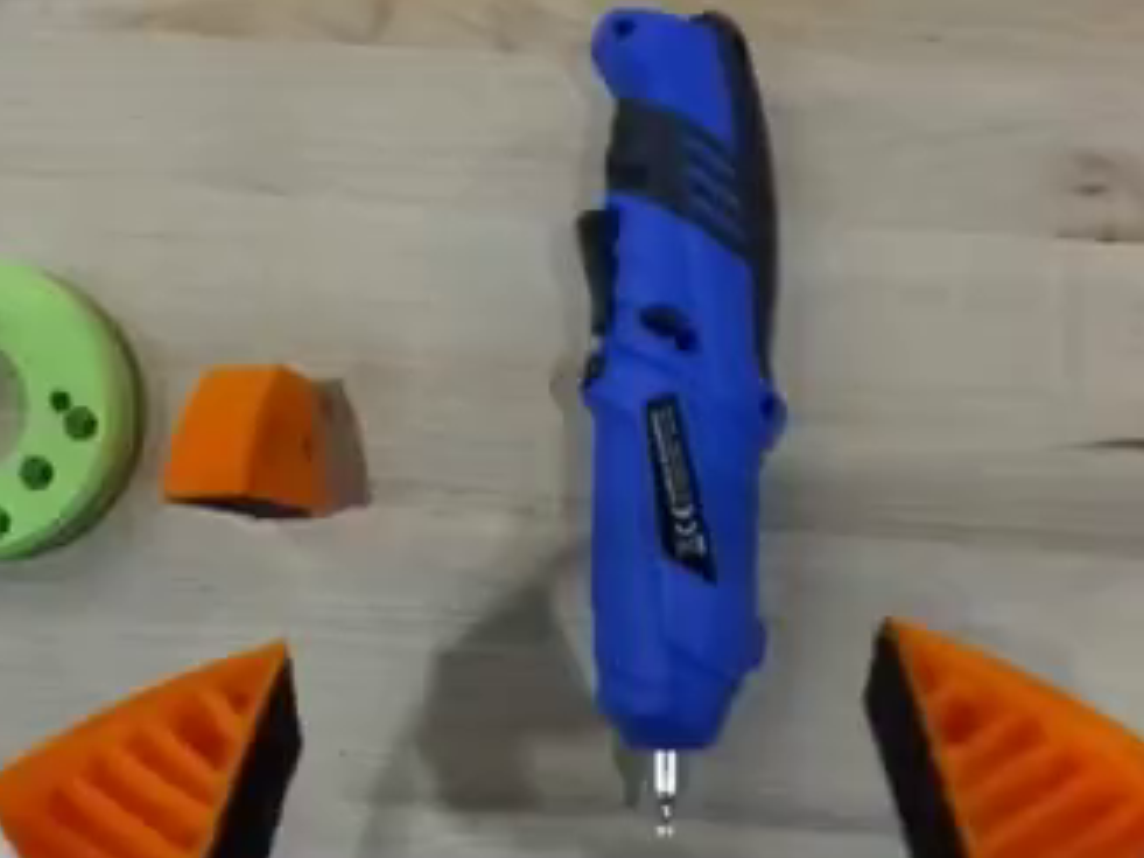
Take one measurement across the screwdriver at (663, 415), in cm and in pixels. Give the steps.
True size: about 5.4 cm
Opposite edges: (589, 417), (782, 413)
Size in the image = sqrt((782 - 589)^2 + (417 - 413)^2) = 193 px
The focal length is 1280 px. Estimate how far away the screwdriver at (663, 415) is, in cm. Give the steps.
Distance = focal length * true size / size in the image = 1280 * 5.4 / 193 = 35.8 cm
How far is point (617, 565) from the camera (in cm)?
34.4
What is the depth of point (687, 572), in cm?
34.0
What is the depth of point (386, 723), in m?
0.388
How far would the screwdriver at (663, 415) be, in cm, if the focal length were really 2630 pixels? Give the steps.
Distance = focal length * true size / size in the image = 2630 * 5.4 / 193 = 73.6 cm
